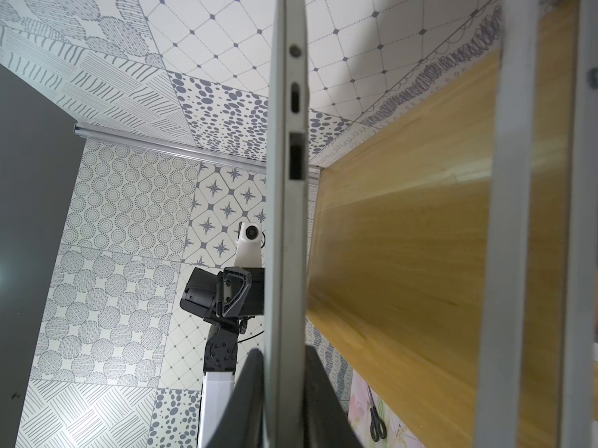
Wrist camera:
Given the surface at (387,320) and the surface at (533,71), return the one closer to the camera.
Answer: the surface at (533,71)
What's the z-distance of the surface at (563,325) from the camera?
Answer: 95 mm
Estimate the real-world distance between the surface at (214,332) and the surface at (533,71).
Answer: 481 mm
Report the depth value at the surface at (462,310).
Answer: 132 mm
Tell me how far into the scene the surface at (350,324) sits, measured from the camera.
Answer: 234 mm
Guess how far the surface at (214,332) is from the lens.
Answer: 443 mm
Judging from the image, how far is the surface at (350,324) from the surface at (563,325)?
Answer: 155 mm
distance camera the surface at (155,279)
Answer: 737 mm
